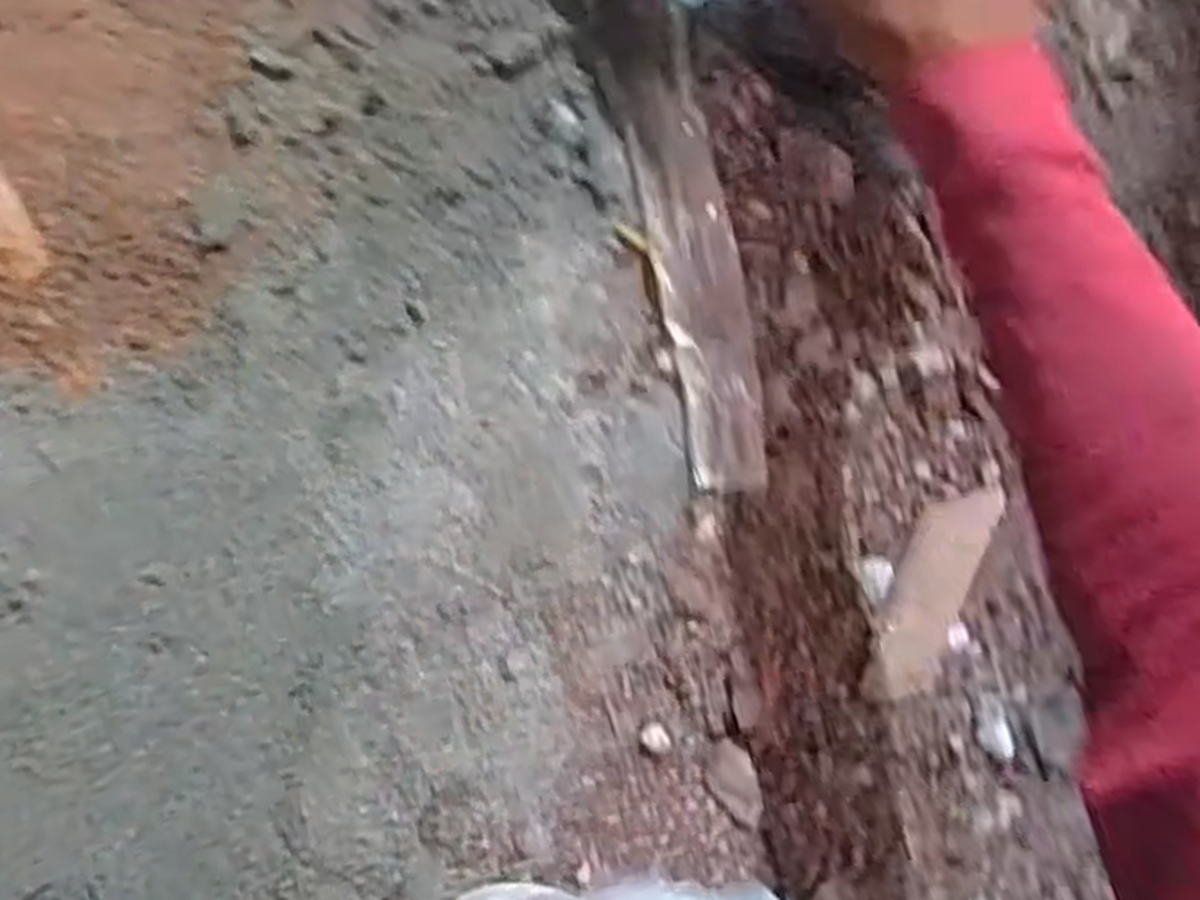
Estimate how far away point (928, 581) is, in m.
0.652
